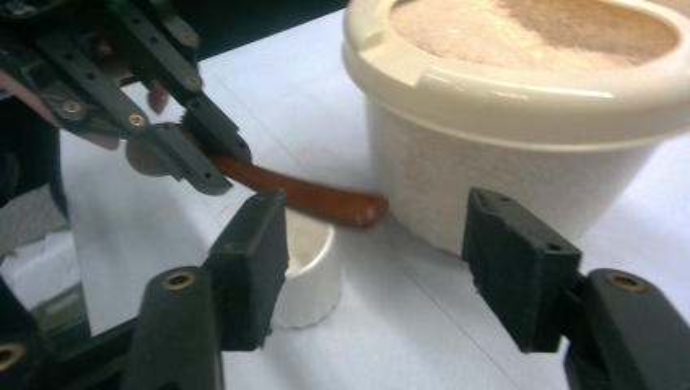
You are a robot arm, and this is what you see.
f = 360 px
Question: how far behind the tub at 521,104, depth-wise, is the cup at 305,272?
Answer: 0.047 m

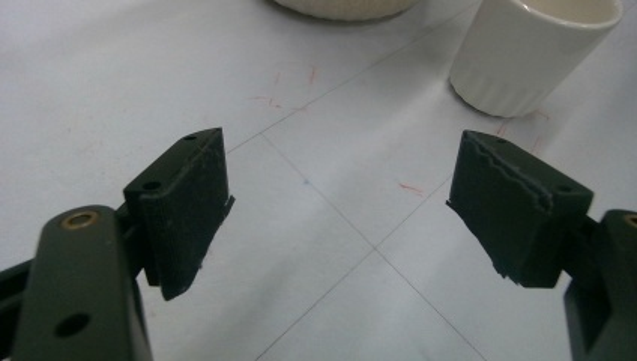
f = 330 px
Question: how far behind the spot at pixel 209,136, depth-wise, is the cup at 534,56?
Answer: 0.069 m

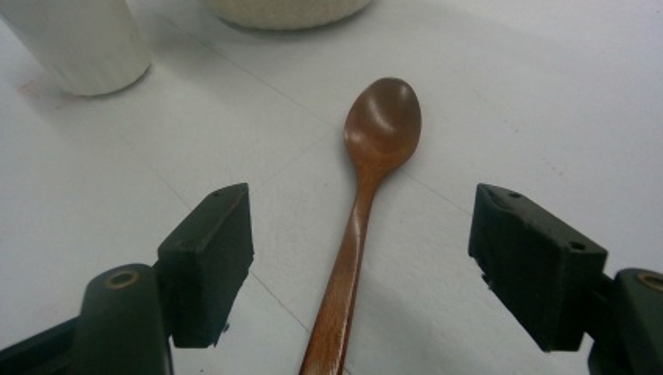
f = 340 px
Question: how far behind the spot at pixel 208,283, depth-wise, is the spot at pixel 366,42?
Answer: 0.188 m

